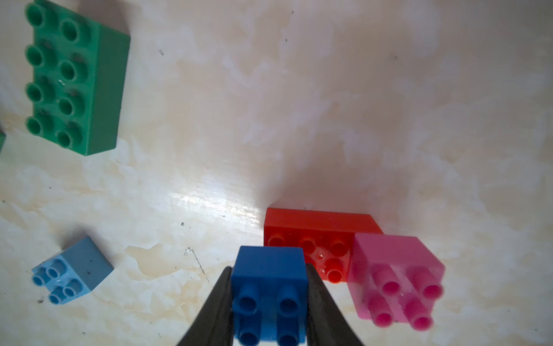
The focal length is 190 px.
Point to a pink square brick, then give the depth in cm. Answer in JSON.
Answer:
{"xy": [395, 278], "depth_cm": 8.0}

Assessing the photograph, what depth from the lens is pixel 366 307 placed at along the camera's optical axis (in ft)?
0.289

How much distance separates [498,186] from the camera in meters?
0.109

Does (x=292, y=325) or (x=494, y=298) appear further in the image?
(x=494, y=298)

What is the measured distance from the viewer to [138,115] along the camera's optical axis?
0.117 m

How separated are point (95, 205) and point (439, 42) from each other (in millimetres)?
226

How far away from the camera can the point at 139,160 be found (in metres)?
0.125

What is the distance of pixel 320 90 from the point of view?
0.343 feet

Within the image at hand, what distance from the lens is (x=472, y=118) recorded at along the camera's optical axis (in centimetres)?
10.1

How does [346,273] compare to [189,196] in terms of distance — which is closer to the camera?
[346,273]

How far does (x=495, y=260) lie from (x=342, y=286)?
94 mm

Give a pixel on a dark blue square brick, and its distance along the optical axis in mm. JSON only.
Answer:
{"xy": [269, 293], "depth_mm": 77}

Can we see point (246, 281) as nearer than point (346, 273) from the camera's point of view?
Yes

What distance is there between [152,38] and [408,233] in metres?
0.184

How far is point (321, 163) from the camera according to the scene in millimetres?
115

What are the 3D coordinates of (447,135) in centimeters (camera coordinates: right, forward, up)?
(9.6, 10.5, 1.6)

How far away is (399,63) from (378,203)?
7.2cm

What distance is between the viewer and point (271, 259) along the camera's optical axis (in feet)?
0.281

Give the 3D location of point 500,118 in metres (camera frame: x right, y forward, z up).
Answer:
(0.119, 0.100, 0.023)

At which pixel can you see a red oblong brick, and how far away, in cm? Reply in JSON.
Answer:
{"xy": [317, 236], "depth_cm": 10.4}
